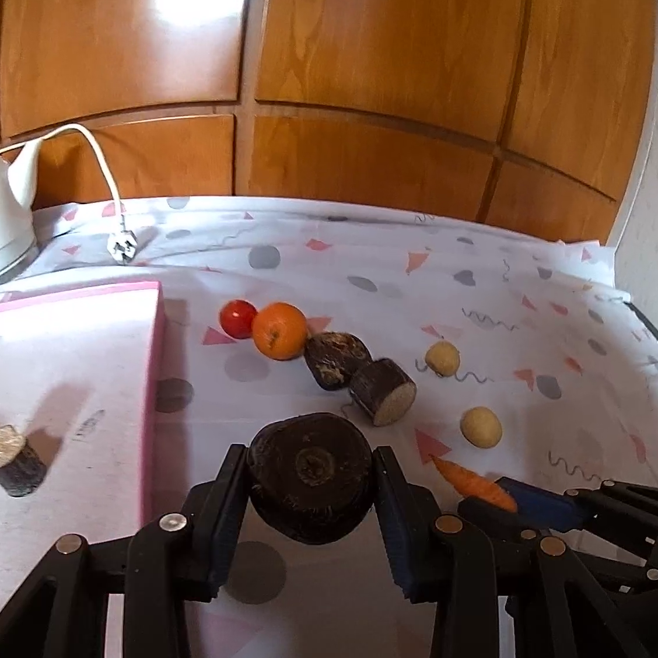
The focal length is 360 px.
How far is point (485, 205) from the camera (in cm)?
50.4
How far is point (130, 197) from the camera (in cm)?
42.6
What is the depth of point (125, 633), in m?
0.043
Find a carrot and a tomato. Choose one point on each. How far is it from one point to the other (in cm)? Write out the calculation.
Carrot: pixel (472, 486), depth ≈ 16.7 cm
Tomato: pixel (235, 317), depth ≈ 25.5 cm
Gap across the image ≈ 17.0 cm
Depth gap = 25.5 - 16.7 = 8.8 cm
Straight-line distance = sqrt(gap across the image^2 + depth gap^2) = sqrt(17.0^2 + 8.8^2) = 19.1 cm
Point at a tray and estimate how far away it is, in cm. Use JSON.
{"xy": [64, 367], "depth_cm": 21.7}
